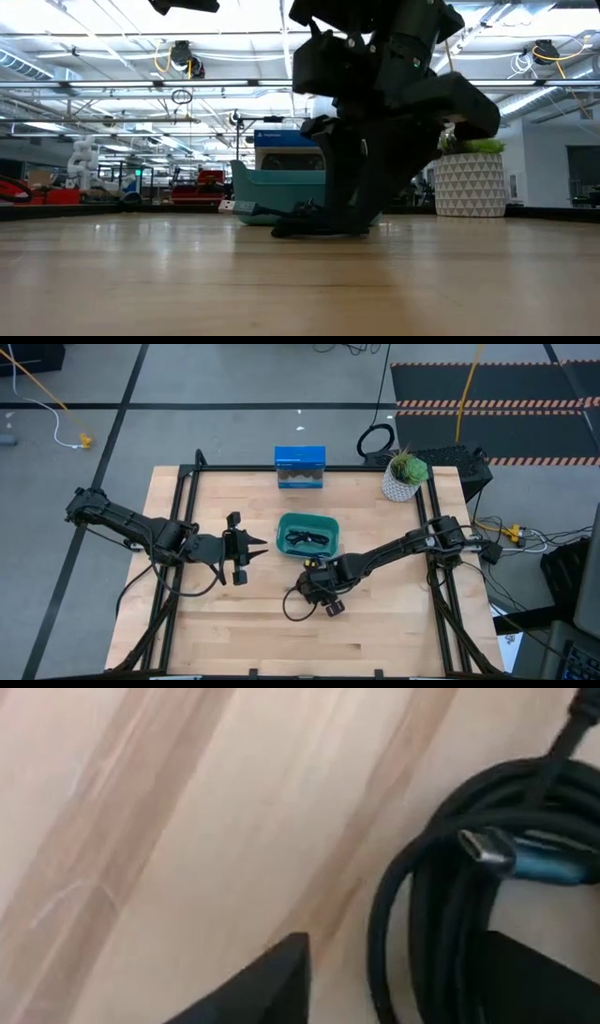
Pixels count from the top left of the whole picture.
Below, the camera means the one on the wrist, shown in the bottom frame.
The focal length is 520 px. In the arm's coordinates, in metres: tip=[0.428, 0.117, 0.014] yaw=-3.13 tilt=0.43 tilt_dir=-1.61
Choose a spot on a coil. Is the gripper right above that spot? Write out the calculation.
Coil: pixel (420, 956)
Where the gripper would land: (390, 952)
Offset right in the picture ≈ 0.006 m
Offset up in the picture ≈ 0.000 m
Picture right, in the arm's axes = (cos(yaw), sin(yaw)) = (cos(-3.13), sin(-3.13)) = (-1.000, -0.012)
Picture up, in the arm's axes = (-sin(yaw), cos(yaw)) = (0.012, -1.000)
Move = offset right × picture right + offset up × picture up = 0.006 × (-1.000, -0.012) + 0.000 × (0.012, -1.000) = (-0.006, 0.000) m
New position = tip + move = (0.428, 0.117) + (-0.006, 0.000) = (0.422, 0.117) m
Distance to move = √((-0.006)² + 0.000²) = 0.006 m
Lined up (within 0.02 m)? 0.006 < 0.02, so yes
